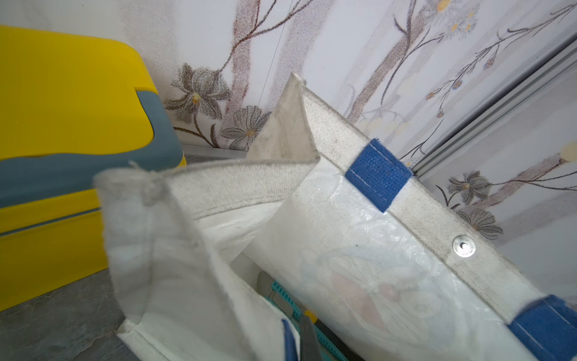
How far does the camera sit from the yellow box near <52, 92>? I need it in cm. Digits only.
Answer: 15.2
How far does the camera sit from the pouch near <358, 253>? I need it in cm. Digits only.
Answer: 16.5
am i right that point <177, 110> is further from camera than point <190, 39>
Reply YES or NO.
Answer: YES
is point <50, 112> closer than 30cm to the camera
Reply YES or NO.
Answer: YES
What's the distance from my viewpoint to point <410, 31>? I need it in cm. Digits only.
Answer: 35.3
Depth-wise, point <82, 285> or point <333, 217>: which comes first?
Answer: point <333, 217>
